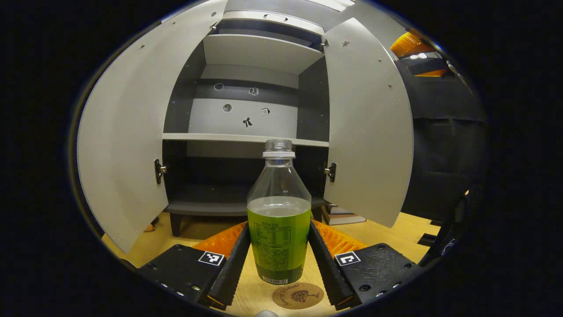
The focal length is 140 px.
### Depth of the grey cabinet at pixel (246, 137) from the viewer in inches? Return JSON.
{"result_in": 11.9}

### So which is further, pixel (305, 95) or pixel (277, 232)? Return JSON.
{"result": "pixel (305, 95)"}

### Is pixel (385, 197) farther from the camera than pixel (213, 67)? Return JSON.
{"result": false}

